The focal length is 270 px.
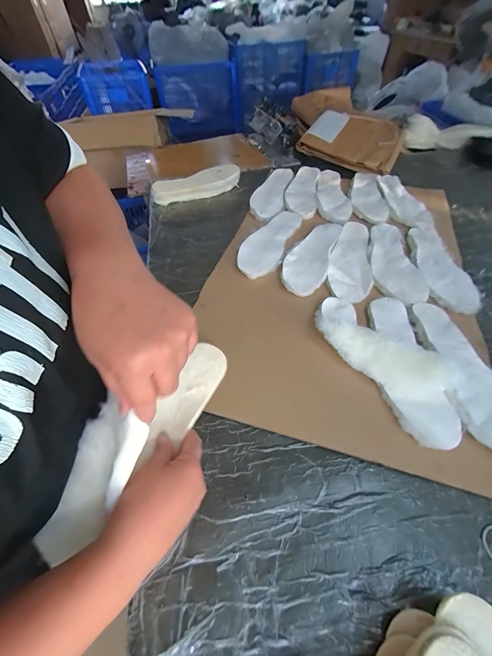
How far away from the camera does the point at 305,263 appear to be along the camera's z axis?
0.567 metres

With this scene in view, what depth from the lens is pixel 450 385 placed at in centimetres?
37.8

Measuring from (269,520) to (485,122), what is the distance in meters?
1.475

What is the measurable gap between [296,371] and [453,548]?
0.294 m

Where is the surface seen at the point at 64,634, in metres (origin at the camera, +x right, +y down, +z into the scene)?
(-0.119, 0.200, 0.178)

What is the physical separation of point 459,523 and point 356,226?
57.6 cm

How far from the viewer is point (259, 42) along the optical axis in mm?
2036

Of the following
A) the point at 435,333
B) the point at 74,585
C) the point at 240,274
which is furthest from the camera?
the point at 240,274

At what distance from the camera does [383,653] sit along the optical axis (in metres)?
0.244

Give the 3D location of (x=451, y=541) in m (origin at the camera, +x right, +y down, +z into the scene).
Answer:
(0.229, 0.237, 0.304)

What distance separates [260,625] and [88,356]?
0.302 m

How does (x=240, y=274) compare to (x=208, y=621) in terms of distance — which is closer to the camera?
(x=208, y=621)

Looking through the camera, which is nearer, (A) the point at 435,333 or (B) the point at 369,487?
(B) the point at 369,487

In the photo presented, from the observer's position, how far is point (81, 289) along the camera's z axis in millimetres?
207

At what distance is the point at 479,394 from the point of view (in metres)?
0.391

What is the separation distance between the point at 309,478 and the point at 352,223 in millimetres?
564

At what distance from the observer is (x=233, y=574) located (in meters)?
0.287

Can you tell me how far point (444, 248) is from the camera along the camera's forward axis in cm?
60.6

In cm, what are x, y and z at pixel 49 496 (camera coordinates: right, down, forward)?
(-17.8, 15.3, 24.7)

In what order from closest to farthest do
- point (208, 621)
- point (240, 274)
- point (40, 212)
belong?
point (40, 212), point (208, 621), point (240, 274)

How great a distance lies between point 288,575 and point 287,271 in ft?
1.507

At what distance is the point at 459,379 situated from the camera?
380mm

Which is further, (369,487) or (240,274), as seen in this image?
(240,274)
